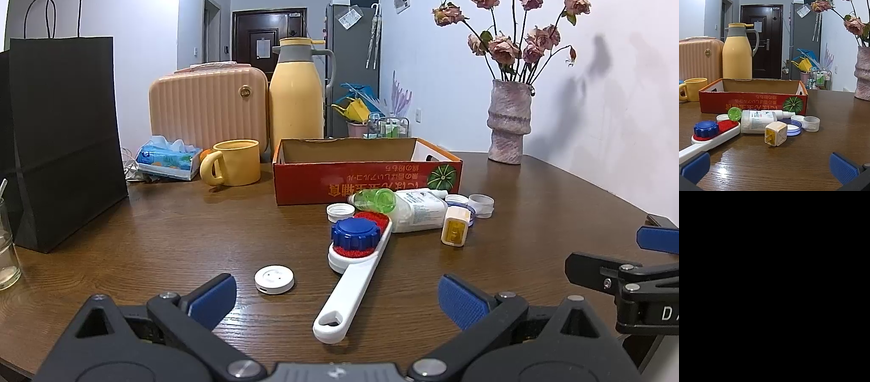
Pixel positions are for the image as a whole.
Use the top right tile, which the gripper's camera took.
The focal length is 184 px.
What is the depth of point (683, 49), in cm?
75.3
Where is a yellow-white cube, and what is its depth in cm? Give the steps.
Pixel: (776, 134)
Opposite edges: (775, 146), (776, 122)
Span in the image = sqrt((776 - 775)^2 + (146 - 122)^2) = 24 px
Actual span: about 5.3 cm
Distance from the camera = focal length * actual span / span in the image = 184 * 5.3 / 24 = 40.6 cm
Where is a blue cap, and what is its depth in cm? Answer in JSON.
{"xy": [706, 128], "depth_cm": 34.7}
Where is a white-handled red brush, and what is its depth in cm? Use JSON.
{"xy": [711, 141], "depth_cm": 34.5}
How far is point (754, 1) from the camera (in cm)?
436.7
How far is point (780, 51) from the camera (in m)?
4.752
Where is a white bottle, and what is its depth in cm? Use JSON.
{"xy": [758, 122], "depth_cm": 41.4}
